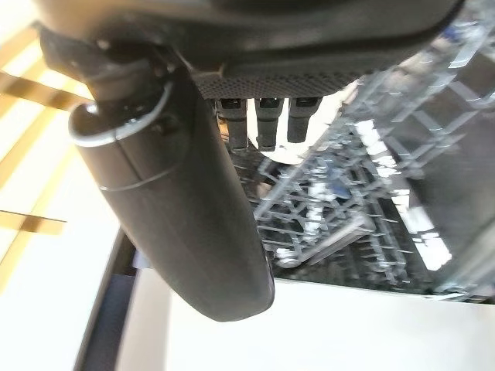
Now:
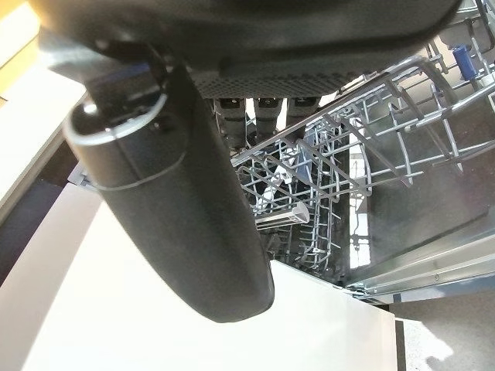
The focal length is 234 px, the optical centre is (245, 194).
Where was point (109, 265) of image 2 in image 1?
[193, 340]
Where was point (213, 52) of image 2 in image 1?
on the gripper
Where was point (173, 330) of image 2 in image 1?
out of view
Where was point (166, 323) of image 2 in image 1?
out of view
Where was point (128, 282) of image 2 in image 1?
[215, 354]
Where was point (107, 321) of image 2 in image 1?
out of view
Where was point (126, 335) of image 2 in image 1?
out of view
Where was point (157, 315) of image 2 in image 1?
out of view
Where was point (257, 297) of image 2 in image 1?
on the gripper
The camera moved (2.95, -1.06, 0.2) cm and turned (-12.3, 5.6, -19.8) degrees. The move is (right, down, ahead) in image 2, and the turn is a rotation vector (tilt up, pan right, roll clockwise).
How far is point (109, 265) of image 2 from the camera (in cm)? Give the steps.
Match in image 1: (193, 340)
Lens distortion: small
Without the rotation = (193, 340) rotated by (12.3, -5.6, 19.8) degrees = (139, 255)
Parallax in x = 139 - 109 = 30 px
Pixels from centre = 139 - 245 = -106 px
Depth = (focal length × move right - pixels from centre × move ahead) / parallax = (234 × 2.95 - (-106) × 0.2) / 30 = (690.3 - (-21.2)) / 30 = 711.5 / 30 = 23.7 cm
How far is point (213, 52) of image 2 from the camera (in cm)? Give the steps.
Match in image 1: it moves with the camera, so can't triangulate
Estimated depth ≈ 5.4 cm
